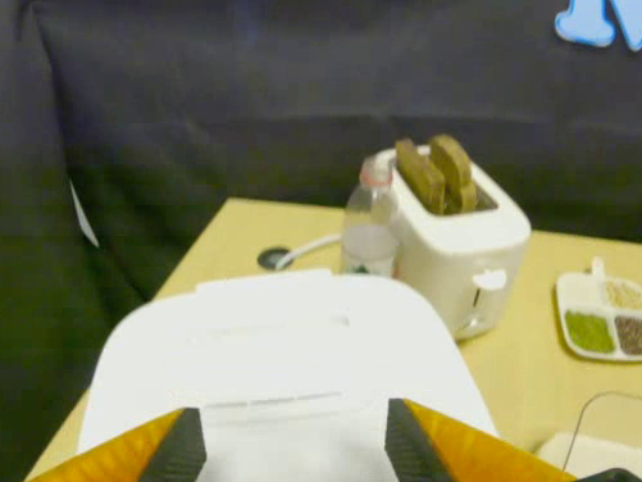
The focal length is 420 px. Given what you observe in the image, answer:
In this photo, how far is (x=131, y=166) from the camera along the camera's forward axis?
779 millimetres

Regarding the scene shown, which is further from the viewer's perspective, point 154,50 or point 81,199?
point 81,199

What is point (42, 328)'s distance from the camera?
756 millimetres

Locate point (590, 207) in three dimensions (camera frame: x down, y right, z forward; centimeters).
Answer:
(-7.9, 56.3, 71.9)

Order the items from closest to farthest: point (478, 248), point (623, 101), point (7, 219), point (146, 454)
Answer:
1. point (146, 454)
2. point (478, 248)
3. point (623, 101)
4. point (7, 219)

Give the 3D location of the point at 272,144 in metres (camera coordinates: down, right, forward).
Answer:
(-0.199, -0.087, 0.719)

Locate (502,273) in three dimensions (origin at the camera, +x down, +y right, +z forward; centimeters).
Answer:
(4.0, 19.7, 41.1)

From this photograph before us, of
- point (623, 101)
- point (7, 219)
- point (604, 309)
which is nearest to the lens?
point (604, 309)

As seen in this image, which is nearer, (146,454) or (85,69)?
(146,454)

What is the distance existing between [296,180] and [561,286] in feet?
1.675

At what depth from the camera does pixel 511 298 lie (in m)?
0.547

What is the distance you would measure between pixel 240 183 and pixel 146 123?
0.234 m

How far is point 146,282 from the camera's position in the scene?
1.006 meters

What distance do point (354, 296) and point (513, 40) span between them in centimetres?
56.3

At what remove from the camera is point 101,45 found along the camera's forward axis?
613mm

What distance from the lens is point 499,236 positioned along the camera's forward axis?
0.403 metres

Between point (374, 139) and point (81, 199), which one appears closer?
point (374, 139)

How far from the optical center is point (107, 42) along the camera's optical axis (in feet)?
2.002

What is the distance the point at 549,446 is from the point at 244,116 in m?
0.724

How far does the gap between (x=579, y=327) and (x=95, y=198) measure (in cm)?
98.4

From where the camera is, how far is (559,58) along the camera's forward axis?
21.36 inches

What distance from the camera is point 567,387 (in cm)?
41.2

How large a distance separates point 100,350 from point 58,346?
0.519 feet
